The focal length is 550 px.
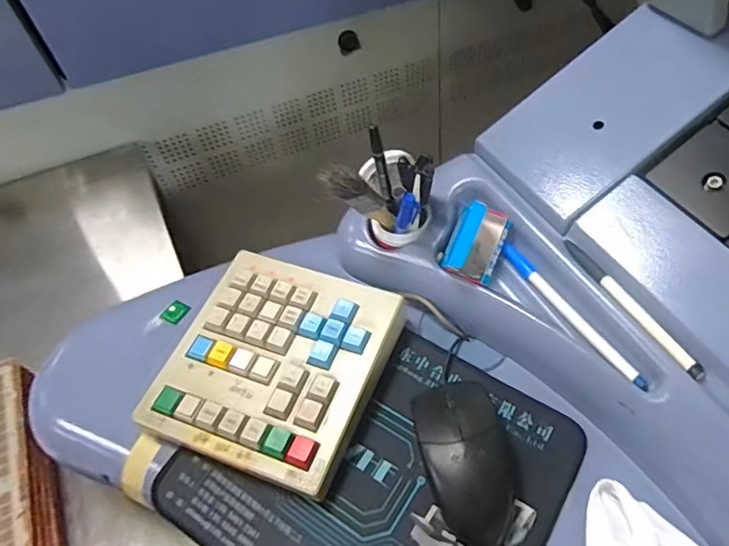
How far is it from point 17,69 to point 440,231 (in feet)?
1.893

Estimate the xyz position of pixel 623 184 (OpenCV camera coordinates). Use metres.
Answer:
(0.204, -0.069, 0.405)

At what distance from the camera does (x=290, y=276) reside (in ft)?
1.547

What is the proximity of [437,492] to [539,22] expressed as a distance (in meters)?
0.847

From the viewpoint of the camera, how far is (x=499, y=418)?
40.6 cm

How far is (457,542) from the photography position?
1.213 ft

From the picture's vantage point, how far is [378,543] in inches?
14.83

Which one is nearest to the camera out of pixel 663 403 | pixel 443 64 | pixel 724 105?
pixel 663 403

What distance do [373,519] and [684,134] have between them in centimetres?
36.7

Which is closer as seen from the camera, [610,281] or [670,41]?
[610,281]

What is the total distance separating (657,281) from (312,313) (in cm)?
26.2

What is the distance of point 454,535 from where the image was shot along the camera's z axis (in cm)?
37.3

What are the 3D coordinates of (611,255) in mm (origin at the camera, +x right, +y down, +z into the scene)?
(186, -13, 390)

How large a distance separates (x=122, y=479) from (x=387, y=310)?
23.2 centimetres

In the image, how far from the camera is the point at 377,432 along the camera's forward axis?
0.421 meters

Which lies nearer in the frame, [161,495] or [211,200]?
[161,495]

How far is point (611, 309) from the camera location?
378mm

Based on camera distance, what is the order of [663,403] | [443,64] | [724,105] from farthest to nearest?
1. [443,64]
2. [724,105]
3. [663,403]

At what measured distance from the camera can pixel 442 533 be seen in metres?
0.374

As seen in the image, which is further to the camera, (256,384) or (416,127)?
(416,127)

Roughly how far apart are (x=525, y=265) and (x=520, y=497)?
169 millimetres

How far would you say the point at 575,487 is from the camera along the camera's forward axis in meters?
0.375

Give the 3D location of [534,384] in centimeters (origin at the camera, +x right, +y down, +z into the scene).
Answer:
(13.5, 8.8, 42.5)
